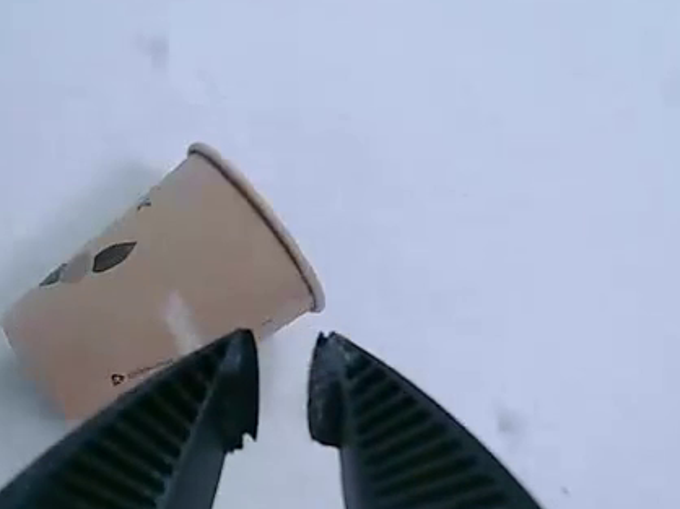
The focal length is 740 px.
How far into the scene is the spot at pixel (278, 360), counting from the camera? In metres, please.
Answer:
0.278
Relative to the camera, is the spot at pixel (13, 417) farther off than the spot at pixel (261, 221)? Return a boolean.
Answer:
true
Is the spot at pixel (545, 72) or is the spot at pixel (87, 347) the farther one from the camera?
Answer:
spot at pixel (545, 72)
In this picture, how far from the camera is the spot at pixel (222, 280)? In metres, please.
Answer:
0.200
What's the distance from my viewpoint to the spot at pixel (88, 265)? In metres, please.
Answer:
0.209
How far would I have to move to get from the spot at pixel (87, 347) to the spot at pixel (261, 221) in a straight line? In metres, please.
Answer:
0.060
